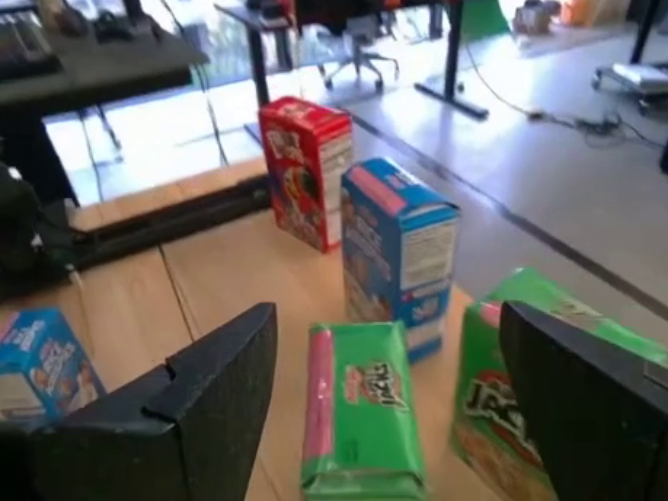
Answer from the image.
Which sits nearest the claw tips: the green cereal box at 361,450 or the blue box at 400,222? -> The green cereal box
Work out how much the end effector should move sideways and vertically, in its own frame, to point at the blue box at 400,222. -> Right by 1.6 centimeters; down by 2.5 centimeters
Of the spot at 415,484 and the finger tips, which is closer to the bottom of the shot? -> The spot at 415,484
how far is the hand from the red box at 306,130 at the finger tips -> 28.3 centimeters
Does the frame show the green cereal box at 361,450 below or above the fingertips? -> Below
